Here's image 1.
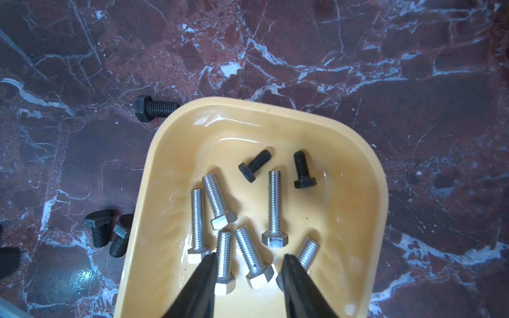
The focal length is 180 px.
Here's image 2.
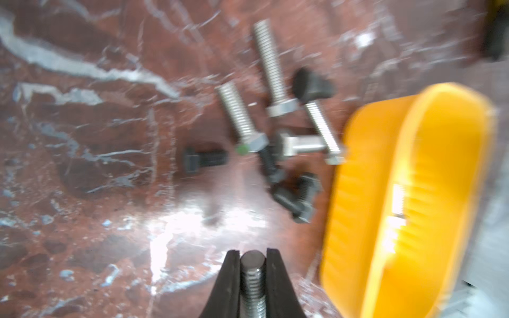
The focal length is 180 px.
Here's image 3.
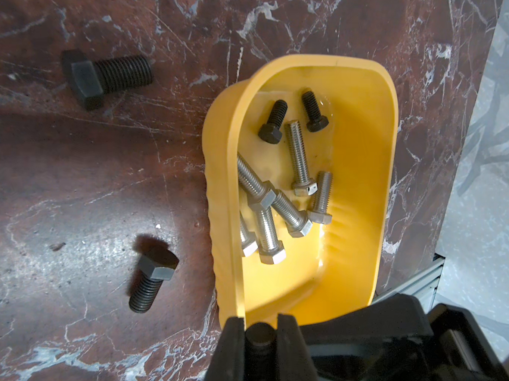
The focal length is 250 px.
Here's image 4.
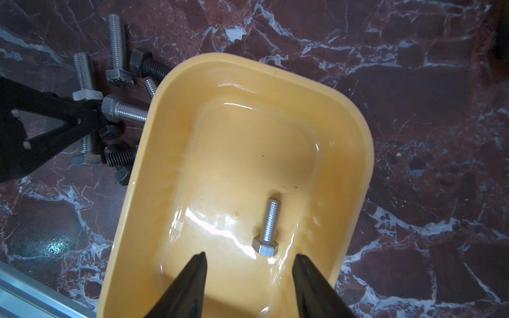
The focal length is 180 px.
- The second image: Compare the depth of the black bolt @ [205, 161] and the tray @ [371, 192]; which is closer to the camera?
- the black bolt
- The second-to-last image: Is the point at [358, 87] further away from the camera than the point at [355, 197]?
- no
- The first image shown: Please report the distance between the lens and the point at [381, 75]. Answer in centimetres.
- 17.5cm
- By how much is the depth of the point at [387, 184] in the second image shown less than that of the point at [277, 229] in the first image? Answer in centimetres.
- 2.8cm
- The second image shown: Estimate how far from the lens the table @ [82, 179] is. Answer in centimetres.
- 11.2cm
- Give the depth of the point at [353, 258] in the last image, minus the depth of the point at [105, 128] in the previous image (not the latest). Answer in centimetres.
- 4.6cm
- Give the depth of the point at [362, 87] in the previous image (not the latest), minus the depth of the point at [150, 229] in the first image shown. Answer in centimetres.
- 6.1cm
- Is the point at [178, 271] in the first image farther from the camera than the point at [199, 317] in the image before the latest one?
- no
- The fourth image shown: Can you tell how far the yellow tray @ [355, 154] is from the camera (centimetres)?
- 13.4cm
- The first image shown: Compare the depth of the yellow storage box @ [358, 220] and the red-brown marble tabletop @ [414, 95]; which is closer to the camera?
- the yellow storage box
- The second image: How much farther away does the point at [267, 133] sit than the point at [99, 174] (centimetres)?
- 4.4cm
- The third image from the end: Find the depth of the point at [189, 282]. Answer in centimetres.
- 15.2cm
